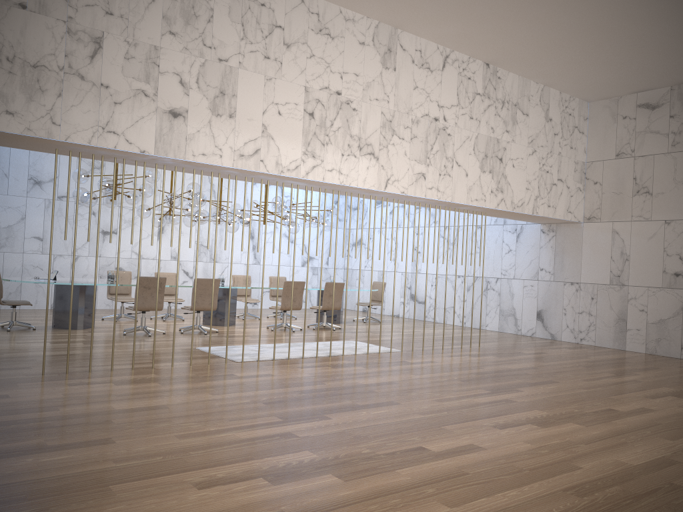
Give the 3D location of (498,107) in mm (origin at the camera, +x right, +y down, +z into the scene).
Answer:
(2788, -2646, 10499)

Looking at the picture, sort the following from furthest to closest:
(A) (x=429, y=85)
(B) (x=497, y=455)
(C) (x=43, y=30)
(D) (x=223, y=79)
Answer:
(A) (x=429, y=85), (D) (x=223, y=79), (C) (x=43, y=30), (B) (x=497, y=455)

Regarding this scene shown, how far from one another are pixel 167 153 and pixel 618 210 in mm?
8881

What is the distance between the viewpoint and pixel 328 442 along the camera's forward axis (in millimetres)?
4500

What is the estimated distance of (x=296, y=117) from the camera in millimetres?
7935

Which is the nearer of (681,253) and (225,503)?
(225,503)

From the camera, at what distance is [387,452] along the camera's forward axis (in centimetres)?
433

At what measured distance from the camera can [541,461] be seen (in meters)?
4.32

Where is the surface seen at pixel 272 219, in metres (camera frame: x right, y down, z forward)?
(-1.98, -1.06, 16.96)

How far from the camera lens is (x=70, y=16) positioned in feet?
20.4

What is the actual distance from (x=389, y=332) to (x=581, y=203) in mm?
4782

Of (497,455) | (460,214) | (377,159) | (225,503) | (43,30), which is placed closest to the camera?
(225,503)

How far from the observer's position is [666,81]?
10.7 m

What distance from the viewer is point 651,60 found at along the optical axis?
976 centimetres

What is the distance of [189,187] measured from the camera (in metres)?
11.1

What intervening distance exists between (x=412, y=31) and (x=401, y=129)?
4.94 ft

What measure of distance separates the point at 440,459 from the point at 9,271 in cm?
1188

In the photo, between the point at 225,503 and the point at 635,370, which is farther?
the point at 635,370

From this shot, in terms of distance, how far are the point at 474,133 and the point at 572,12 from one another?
2515 mm

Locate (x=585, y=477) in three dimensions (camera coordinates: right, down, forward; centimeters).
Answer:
(166, 150, 402)

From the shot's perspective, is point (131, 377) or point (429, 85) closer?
point (131, 377)

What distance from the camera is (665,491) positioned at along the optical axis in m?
3.84

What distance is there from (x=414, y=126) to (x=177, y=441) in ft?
21.1
